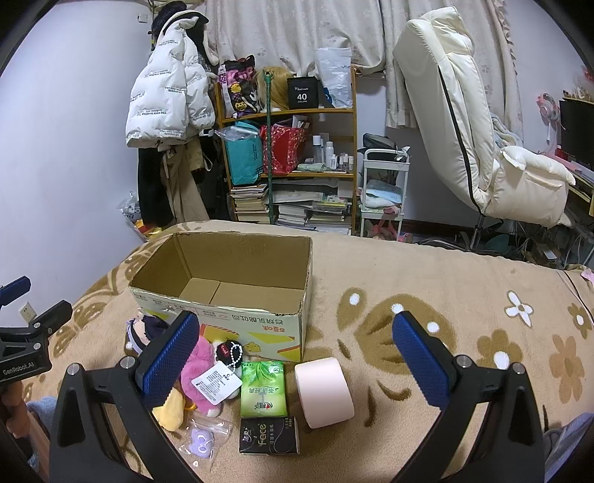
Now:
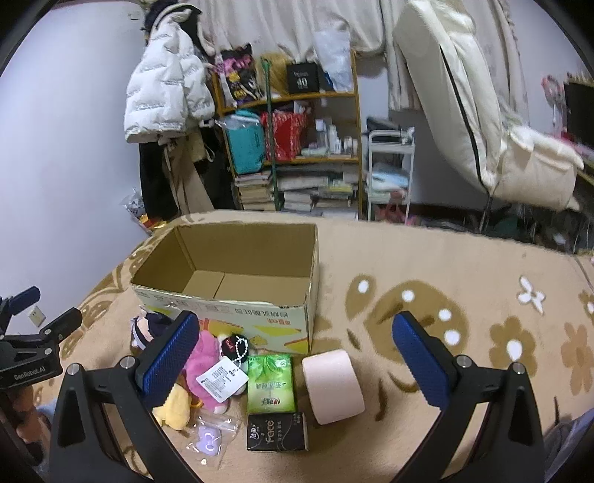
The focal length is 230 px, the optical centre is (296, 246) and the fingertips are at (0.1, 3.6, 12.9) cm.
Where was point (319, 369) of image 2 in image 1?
[311, 375]
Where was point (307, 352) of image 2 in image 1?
[299, 360]
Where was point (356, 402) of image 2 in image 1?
[347, 408]
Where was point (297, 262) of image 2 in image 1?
[291, 272]
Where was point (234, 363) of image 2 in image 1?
[228, 368]
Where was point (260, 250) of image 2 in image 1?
[255, 262]
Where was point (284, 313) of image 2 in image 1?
[280, 320]
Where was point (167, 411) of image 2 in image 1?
[162, 412]
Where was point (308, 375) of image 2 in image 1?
[301, 381]
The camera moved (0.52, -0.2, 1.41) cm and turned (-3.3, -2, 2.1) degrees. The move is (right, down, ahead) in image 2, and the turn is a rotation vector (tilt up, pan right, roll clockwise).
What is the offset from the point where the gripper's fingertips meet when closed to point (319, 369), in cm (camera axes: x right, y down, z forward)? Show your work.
Match in image 1: (311, 375)
Lens distortion: too large to triangulate
Depth by eye: about 21.5 cm
Right of the camera: about 2.4 cm
Down from the camera: about 12.9 cm
Offset = (right, down, depth) - fingertips = (2.4, 12.9, 21.5) - (0.1, 3.6, 12.9) = (2.3, 9.3, 8.6) cm
Is that point where the fingertips would close? no
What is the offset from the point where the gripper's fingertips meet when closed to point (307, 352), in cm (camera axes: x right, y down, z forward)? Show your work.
Match in image 1: (299, 360)
Lens distortion: small
Without the rotation = (299, 360) rotated by (3.3, 2, -2.1) degrees = (311, 344)
Parallax in y = 344 - 352 = -8 px, too small to triangulate
Depth by eye: about 27.3 cm
Right of the camera: about 1.4 cm
Down from the camera: about 13.7 cm
Offset = (right, down, depth) - fingertips = (1.4, 13.7, 27.3) - (0.1, 3.6, 12.9) = (1.3, 10.1, 14.4) cm
Is that point where the fingertips would close? no
